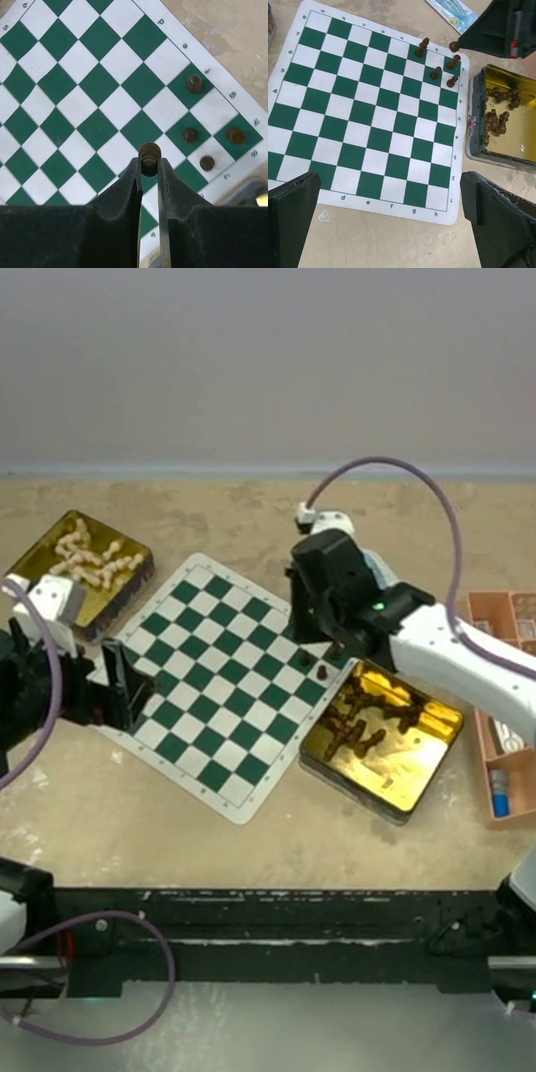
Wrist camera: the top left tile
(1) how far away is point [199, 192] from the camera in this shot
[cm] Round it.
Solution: That's 26 centimetres.
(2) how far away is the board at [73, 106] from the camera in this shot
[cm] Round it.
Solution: That's 30 centimetres.
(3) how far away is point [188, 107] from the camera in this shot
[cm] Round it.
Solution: That's 26 centimetres.
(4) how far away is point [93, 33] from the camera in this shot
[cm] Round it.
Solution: That's 28 centimetres.
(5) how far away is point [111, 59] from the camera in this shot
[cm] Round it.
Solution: That's 28 centimetres.
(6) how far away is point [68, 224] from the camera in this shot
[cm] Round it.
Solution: That's 3 centimetres.
